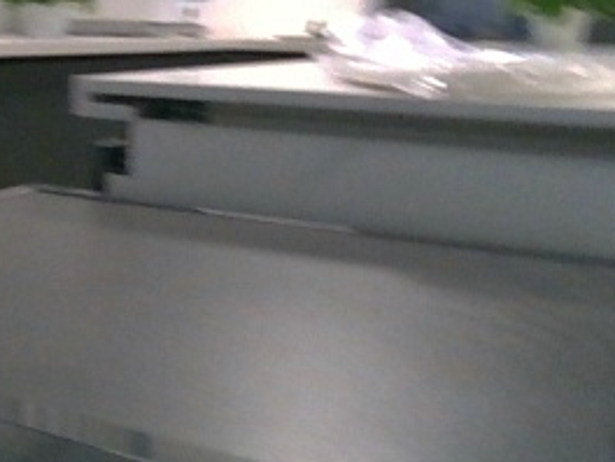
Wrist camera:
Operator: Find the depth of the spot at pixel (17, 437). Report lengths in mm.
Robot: I'd say 362 millimeters.
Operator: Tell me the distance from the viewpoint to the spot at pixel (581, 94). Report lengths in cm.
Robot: 75.9 centimeters, roughly.
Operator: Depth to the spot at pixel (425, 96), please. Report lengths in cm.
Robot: Its depth is about 73.9 centimeters.
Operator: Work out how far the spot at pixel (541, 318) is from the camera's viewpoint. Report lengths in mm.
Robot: Around 571 millimeters.
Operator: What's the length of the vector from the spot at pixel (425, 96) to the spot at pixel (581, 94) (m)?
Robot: Roughly 0.123 meters in a straight line.
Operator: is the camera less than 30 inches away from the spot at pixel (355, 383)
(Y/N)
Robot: Y
